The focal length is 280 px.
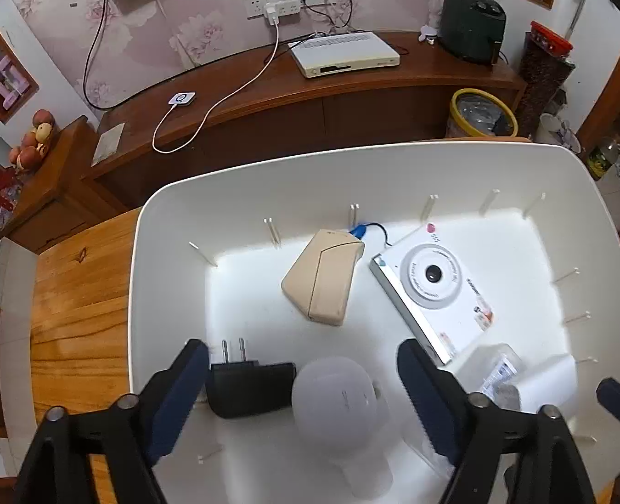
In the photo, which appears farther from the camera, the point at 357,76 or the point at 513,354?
the point at 357,76

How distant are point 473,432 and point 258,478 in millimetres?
161

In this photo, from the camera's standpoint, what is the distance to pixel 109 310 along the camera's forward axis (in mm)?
205

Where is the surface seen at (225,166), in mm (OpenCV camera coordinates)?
(-293, -305, 932)

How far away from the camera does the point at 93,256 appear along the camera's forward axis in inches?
9.06

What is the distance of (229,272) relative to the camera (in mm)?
207

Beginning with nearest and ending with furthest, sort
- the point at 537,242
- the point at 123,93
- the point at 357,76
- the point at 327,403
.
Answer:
the point at 327,403 → the point at 537,242 → the point at 357,76 → the point at 123,93

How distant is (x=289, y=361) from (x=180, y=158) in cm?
86.3

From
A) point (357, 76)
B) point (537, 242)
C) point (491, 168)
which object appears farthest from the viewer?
point (357, 76)

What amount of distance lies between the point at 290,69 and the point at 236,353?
886 mm

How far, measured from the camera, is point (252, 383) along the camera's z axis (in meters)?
0.152

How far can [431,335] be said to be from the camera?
16.0 centimetres

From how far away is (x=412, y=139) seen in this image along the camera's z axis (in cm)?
101.4

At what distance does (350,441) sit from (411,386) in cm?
6.2

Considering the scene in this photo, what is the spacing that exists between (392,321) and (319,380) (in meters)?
0.072

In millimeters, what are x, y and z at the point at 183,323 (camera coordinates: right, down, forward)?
(-78, 43, 157)

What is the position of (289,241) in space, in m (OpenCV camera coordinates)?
(-0.015, -0.008, 0.210)

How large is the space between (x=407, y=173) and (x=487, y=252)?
0.103m

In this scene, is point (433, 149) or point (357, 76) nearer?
point (433, 149)

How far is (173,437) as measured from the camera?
69mm

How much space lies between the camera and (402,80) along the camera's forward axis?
0.727 m

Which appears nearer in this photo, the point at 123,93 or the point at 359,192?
the point at 359,192

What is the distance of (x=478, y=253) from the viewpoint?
0.644 feet
